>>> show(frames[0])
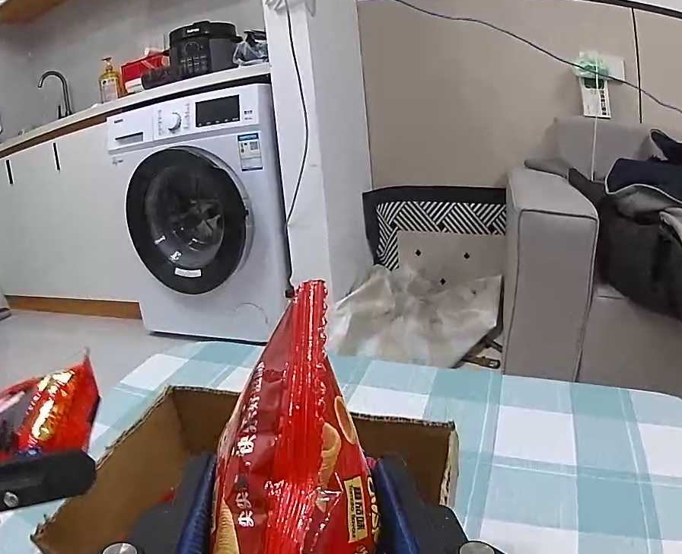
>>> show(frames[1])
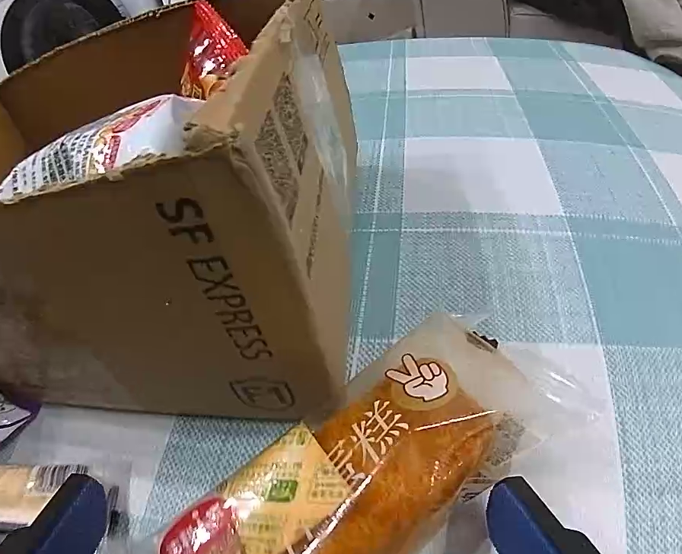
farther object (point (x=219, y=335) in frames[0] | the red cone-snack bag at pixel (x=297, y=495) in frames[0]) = Point (x=219, y=335) in frames[0]
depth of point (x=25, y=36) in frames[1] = 1.26 metres
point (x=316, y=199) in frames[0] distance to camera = 1.65 metres
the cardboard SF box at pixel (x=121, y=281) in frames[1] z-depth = 0.11 metres
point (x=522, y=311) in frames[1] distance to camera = 0.19 metres
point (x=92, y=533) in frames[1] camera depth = 0.09 metres
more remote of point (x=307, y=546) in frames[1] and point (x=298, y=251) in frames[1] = Point (x=298, y=251) in frames[1]
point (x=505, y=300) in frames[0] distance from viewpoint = 1.41 metres
